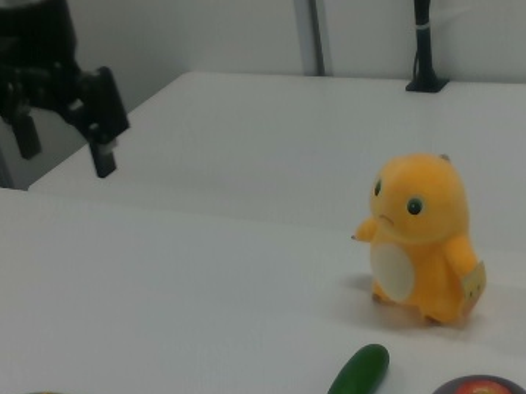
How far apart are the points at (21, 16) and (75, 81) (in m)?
0.070
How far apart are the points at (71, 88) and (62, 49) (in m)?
0.035
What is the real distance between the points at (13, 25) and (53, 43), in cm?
3.5
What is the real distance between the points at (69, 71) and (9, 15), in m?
0.066
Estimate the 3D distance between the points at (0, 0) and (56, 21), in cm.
5.0
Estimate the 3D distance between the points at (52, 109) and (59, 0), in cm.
9.9
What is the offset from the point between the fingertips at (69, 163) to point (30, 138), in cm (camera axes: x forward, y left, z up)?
0.8, 4.0, 2.5
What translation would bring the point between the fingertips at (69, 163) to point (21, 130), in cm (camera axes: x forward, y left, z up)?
-0.5, 4.5, 3.1
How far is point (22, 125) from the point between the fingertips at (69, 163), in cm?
5.6
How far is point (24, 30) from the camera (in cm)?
72.9
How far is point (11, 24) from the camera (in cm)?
72.4
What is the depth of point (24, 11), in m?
0.742
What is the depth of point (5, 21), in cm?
72.2
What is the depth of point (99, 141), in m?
0.798
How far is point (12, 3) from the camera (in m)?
0.708
